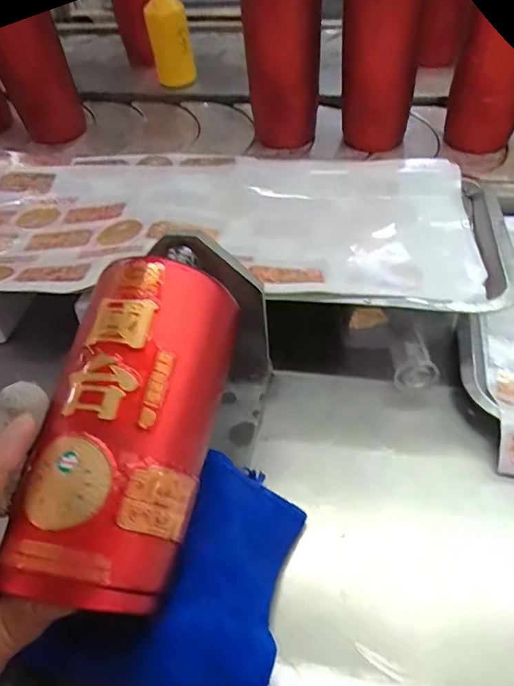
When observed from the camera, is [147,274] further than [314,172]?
No

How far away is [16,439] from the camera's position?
21.1 centimetres

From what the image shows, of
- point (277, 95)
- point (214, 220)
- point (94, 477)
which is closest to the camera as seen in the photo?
point (94, 477)

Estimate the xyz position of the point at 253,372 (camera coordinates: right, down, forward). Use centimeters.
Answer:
(-0.3, 2.3, 36.4)

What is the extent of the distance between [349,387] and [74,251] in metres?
0.26

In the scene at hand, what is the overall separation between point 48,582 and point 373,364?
277 millimetres

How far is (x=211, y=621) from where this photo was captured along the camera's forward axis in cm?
21.9

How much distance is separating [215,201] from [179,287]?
0.25 m

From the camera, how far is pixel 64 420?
0.22 meters

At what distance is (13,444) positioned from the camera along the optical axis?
8.28 inches

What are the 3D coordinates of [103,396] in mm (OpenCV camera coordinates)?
(-69, 24, 217)

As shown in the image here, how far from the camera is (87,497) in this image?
20.0cm

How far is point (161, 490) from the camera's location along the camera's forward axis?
212mm

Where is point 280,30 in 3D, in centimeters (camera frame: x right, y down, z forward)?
(2.4, -31.2, 48.5)

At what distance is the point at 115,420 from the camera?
213 millimetres

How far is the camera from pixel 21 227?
47.0 cm

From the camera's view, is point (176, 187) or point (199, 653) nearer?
point (199, 653)

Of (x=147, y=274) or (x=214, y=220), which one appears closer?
(x=147, y=274)

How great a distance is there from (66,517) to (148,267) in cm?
12.7

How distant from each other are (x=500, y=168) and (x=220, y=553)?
499 mm

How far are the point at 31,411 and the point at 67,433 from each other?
22 mm

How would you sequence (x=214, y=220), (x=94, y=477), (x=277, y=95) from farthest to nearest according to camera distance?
(x=277, y=95)
(x=214, y=220)
(x=94, y=477)

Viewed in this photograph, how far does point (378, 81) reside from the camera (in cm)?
52.0
